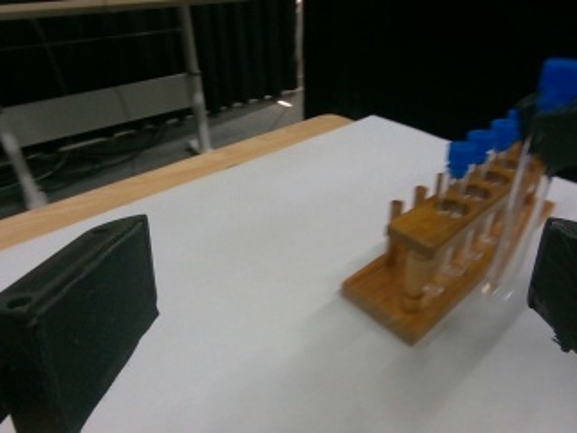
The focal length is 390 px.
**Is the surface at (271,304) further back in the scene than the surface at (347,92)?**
no

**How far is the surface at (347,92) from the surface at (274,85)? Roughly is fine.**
127 cm

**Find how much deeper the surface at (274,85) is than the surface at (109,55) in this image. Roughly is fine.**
78 cm

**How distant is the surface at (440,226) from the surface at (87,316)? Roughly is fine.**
21 cm

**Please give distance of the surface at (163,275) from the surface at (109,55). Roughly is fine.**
180 cm

